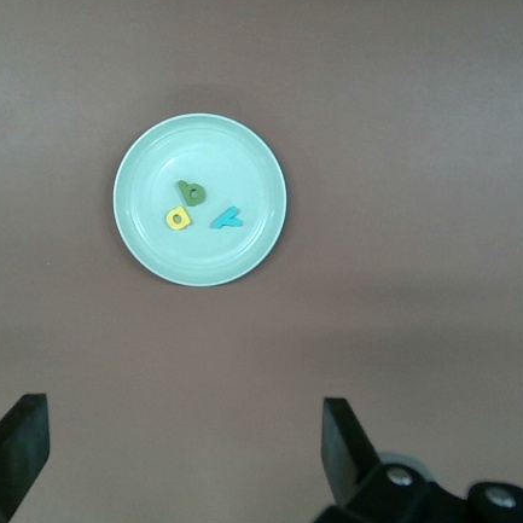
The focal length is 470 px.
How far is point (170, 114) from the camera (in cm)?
54.9
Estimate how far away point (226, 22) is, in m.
0.536
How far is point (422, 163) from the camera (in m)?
0.561
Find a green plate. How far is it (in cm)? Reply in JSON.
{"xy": [208, 151], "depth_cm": 54.8}
